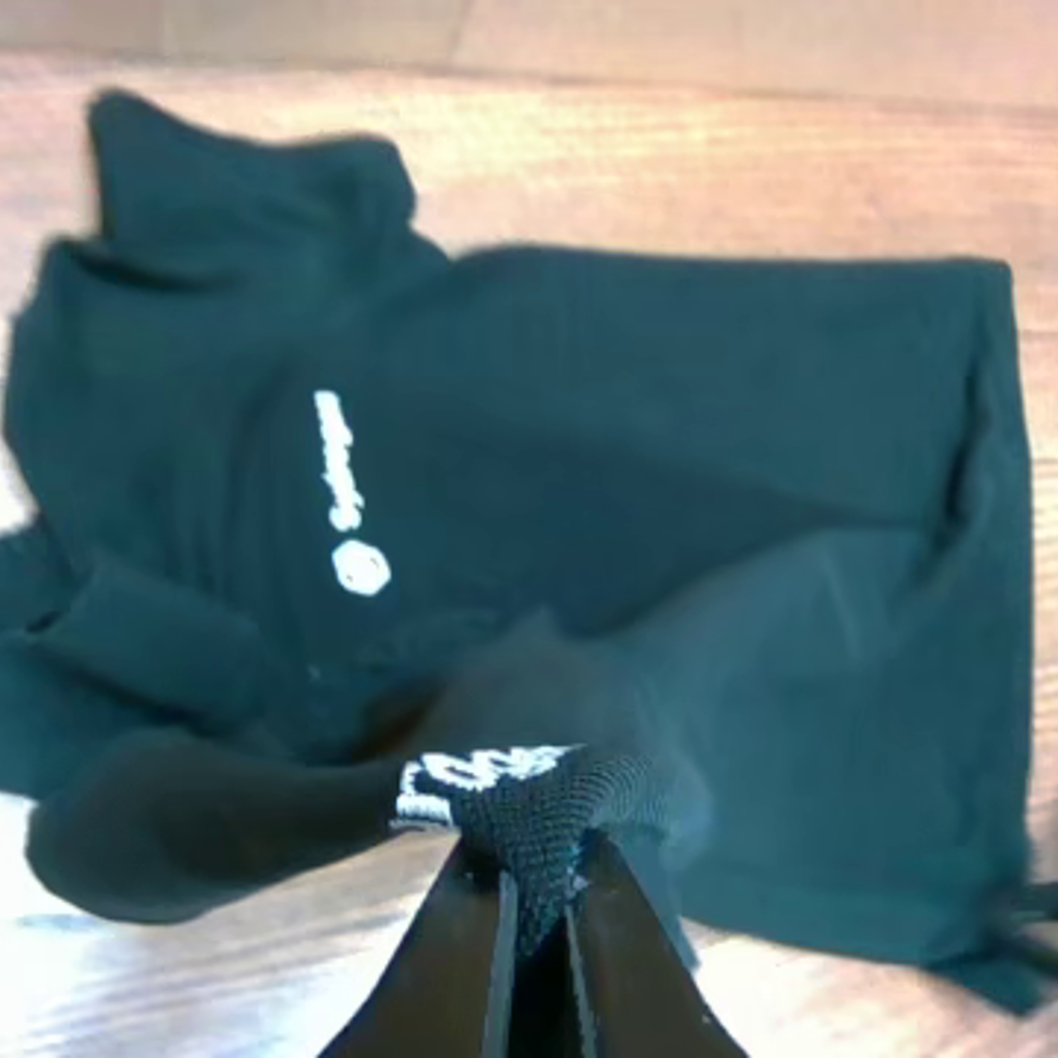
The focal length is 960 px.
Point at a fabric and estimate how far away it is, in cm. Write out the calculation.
Location: (518, 498)
Opposite edges: (36, 499), (1031, 593)
Size in pixels = sqrt((1031 - 36)^2 + (593 - 499)^2) = 999 px
Actual size ≈ 51.1 cm
Depth = focal length * actual size / size in pixels = 960 * 51.1 / 999 = 49.1 cm
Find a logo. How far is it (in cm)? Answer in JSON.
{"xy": [360, 568], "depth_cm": 42.6}
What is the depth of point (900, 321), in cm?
57.7
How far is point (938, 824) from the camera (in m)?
0.483
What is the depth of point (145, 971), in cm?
35.9
